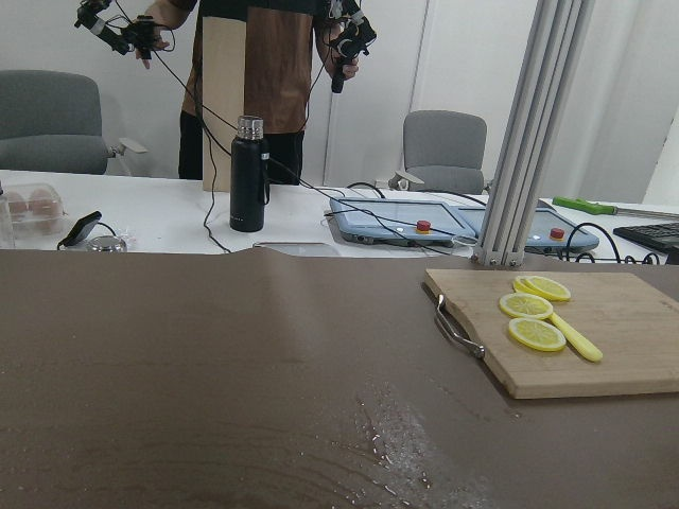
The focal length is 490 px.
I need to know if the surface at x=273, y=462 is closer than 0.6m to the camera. Yes
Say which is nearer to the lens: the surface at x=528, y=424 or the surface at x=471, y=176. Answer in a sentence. Comparing the surface at x=528, y=424 with the surface at x=471, y=176, the nearer to the camera is the surface at x=528, y=424.
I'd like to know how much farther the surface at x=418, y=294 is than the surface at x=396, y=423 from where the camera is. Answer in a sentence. The depth of the surface at x=418, y=294 exceeds that of the surface at x=396, y=423 by 0.214m.
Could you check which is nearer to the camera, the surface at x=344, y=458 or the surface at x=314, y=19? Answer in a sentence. Looking at the surface at x=344, y=458 and the surface at x=314, y=19, what sits nearer the lens is the surface at x=344, y=458.
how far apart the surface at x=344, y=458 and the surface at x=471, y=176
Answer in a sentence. Measured in 3D, the distance from the surface at x=344, y=458 to the surface at x=471, y=176 is 2.137m.
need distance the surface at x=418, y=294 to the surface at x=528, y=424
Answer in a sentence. As the crow flies, the surface at x=418, y=294 to the surface at x=528, y=424 is 0.229m.
